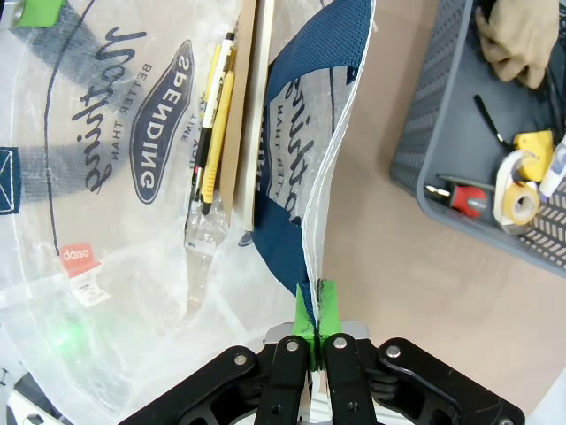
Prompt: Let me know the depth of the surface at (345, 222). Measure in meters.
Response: 0.37 meters.

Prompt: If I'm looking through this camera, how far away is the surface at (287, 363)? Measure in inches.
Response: 4 inches.

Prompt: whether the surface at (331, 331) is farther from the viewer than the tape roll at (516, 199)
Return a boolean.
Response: False

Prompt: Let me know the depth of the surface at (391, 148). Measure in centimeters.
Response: 35 centimeters.

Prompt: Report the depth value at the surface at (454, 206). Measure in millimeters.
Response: 320 millimeters.

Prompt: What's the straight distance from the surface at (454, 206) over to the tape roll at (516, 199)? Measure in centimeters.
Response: 8 centimeters.

